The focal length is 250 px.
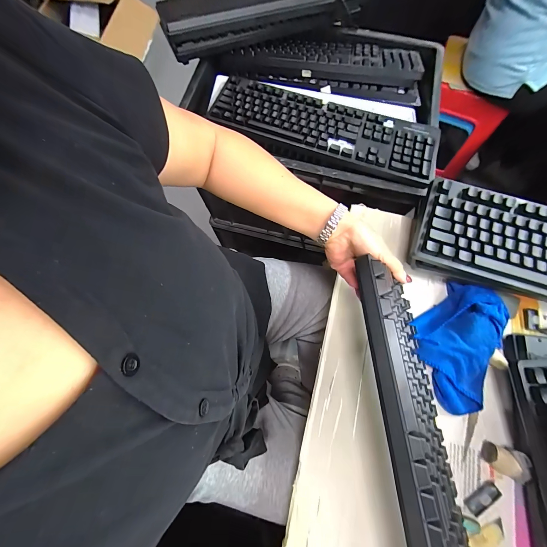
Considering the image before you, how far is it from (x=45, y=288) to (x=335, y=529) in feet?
1.52

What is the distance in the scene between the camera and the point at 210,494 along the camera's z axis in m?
0.41

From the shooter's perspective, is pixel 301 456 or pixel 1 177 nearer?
pixel 1 177

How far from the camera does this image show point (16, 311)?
0.381ft

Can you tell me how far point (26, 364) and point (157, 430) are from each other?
0.09m

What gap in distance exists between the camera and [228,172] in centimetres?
33.6

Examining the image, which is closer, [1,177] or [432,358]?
[1,177]

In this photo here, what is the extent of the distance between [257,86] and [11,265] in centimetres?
56.4

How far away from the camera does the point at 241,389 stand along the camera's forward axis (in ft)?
0.97

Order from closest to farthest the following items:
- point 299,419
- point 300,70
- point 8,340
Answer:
1. point 8,340
2. point 299,419
3. point 300,70

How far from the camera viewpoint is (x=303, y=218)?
0.35 metres

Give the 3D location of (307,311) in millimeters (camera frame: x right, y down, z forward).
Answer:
(76, 86, 569)

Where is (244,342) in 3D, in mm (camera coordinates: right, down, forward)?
(-34, 81, 292)

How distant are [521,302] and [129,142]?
62.1 cm

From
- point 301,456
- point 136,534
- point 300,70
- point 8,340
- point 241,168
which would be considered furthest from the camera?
point 300,70

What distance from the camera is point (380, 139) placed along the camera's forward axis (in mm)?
484

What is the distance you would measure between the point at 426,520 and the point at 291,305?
36.9 centimetres

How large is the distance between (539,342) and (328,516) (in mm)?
410

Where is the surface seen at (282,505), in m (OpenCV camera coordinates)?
(0.015, 0.376, 0.408)

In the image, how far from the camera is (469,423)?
15.19 inches

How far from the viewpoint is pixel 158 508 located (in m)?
0.17

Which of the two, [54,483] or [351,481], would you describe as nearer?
[54,483]

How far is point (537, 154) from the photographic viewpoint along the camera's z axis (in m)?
1.28
